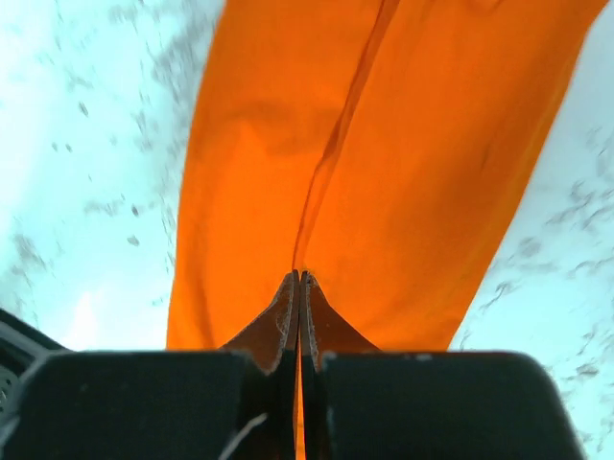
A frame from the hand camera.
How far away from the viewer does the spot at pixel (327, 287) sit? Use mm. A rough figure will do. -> 269mm
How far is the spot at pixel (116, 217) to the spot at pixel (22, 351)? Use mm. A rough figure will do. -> 190mm
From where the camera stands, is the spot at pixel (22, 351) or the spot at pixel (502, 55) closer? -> the spot at pixel (502, 55)
